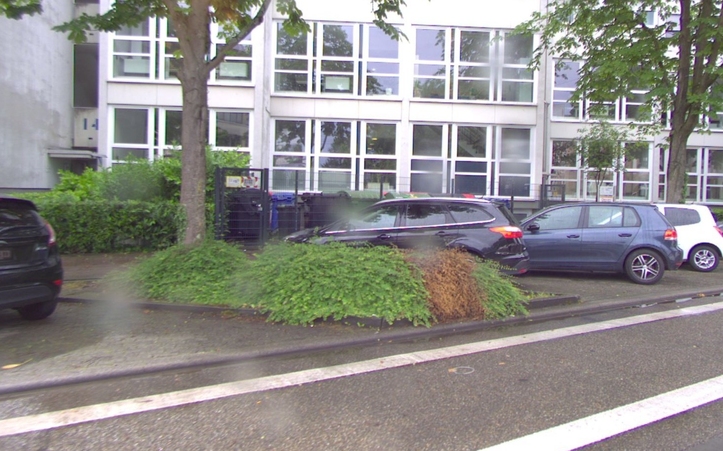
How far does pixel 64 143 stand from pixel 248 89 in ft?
22.8

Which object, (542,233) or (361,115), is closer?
(542,233)

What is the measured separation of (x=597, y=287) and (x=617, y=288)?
12.2 inches

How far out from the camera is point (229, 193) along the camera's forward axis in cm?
1397

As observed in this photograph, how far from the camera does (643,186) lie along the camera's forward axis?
24746 millimetres

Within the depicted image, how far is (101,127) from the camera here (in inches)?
680

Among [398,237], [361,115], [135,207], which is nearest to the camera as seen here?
[398,237]

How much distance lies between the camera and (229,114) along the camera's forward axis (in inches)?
769

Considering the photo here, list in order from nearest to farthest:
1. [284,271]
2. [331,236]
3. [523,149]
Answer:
[284,271]
[331,236]
[523,149]

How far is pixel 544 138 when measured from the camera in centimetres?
1951

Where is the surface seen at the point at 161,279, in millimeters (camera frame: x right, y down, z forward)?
(-2790, 717, 6935)

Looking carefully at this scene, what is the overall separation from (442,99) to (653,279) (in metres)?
12.1

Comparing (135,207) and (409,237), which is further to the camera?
(135,207)

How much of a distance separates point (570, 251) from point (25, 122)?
16254 millimetres

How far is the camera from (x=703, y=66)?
1353 centimetres

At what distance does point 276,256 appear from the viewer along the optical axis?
669 cm

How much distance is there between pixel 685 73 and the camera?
1322 centimetres

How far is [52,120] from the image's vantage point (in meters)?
17.0

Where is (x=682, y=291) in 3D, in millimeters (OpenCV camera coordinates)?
(5259, 1043, 8108)

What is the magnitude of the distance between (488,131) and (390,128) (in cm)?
427

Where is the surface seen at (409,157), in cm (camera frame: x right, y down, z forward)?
(192, -262, 1953)

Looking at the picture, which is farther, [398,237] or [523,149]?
[523,149]

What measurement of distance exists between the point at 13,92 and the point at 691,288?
59.4 ft
